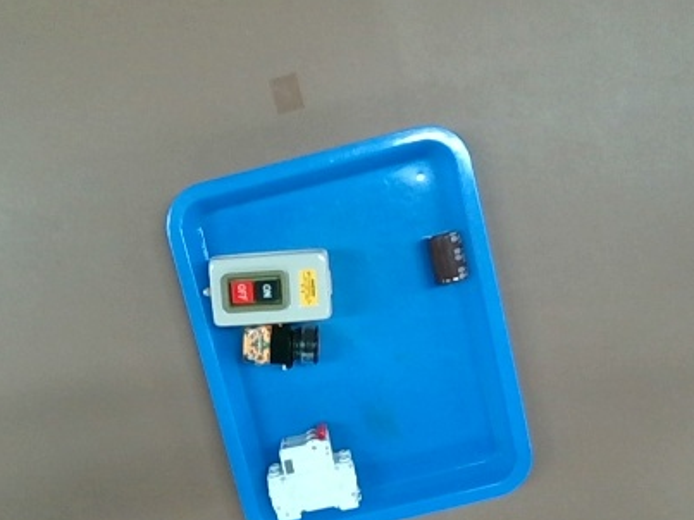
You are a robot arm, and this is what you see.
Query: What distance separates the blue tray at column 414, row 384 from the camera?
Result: The blue tray at column 414, row 384 sits about 24.1 in away.
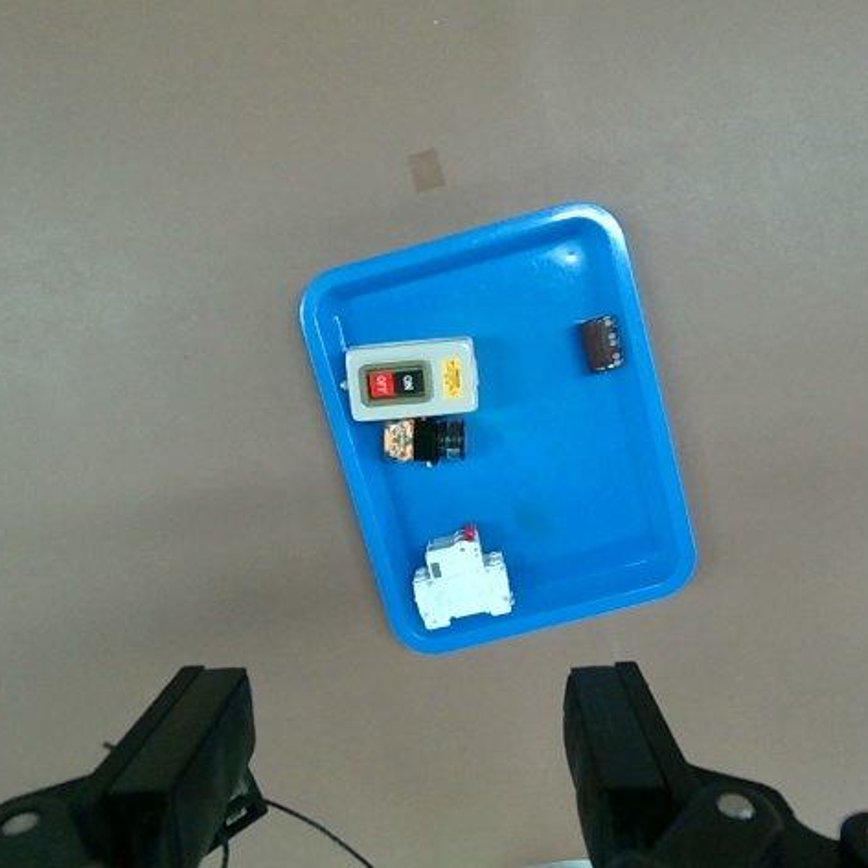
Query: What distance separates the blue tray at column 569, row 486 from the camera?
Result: The blue tray at column 569, row 486 sits about 24.1 in away.
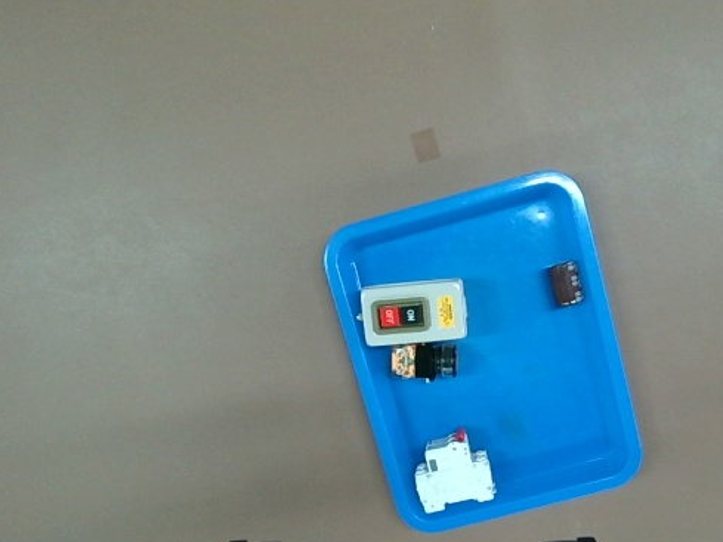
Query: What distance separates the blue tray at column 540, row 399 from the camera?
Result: The blue tray at column 540, row 399 sits about 24.2 in away.
